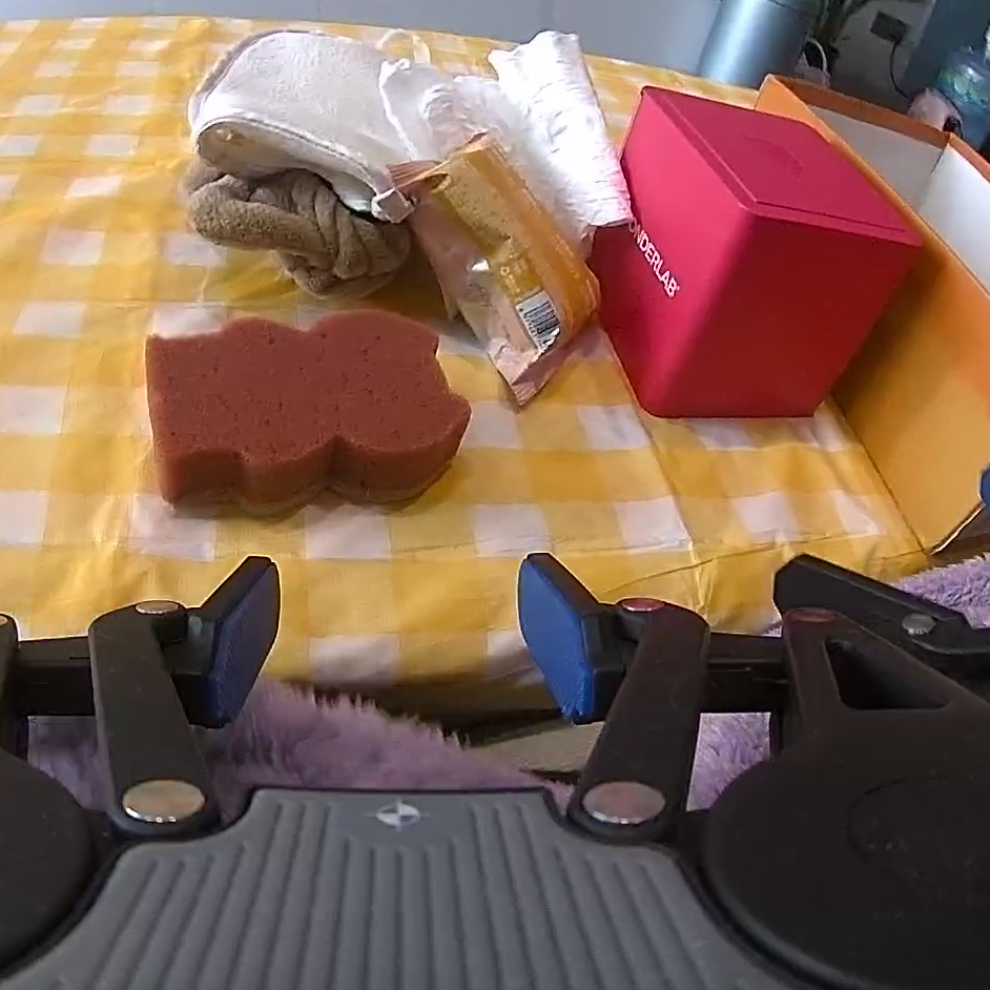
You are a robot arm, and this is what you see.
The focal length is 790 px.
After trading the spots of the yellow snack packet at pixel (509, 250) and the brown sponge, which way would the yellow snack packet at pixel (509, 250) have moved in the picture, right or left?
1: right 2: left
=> 2: left
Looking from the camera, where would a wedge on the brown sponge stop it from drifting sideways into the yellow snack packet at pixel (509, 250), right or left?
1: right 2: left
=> 1: right
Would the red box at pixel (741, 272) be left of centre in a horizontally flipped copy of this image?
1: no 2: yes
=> 2: yes
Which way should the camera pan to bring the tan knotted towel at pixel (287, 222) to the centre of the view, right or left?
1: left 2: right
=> 1: left
